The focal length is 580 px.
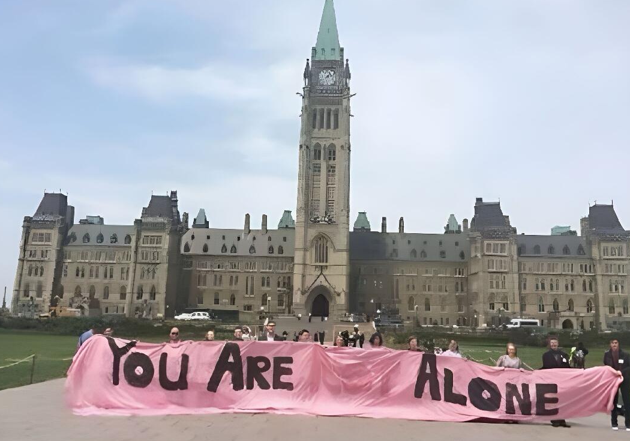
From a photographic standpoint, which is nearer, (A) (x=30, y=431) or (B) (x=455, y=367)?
(A) (x=30, y=431)

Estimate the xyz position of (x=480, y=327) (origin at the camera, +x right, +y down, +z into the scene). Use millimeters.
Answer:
(22711, 14741, 79035)

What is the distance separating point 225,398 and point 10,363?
57.7ft

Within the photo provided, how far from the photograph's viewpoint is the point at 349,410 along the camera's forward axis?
14821 mm

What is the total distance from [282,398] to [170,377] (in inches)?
118

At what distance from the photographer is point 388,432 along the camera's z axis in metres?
12.7

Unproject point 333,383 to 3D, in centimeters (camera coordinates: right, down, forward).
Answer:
(48, 430, 1524)

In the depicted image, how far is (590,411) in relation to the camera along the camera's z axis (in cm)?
1419

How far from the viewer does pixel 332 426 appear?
13113mm

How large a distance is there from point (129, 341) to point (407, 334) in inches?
1578

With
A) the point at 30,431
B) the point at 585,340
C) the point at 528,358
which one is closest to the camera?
the point at 30,431

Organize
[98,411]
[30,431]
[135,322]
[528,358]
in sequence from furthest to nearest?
1. [135,322]
2. [528,358]
3. [98,411]
4. [30,431]

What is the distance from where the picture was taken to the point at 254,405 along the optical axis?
14.9m

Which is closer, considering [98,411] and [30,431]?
[30,431]

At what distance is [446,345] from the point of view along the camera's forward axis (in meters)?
40.8

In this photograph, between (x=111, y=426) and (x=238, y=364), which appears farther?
(x=238, y=364)

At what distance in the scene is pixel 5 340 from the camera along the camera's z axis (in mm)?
45659

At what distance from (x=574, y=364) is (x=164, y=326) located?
1911 inches

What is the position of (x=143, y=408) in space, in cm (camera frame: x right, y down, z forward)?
(-437, 479, 1466)

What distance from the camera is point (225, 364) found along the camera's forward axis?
15362 mm

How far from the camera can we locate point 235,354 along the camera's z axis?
15510 mm

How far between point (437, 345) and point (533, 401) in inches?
962

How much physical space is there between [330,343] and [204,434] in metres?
33.6
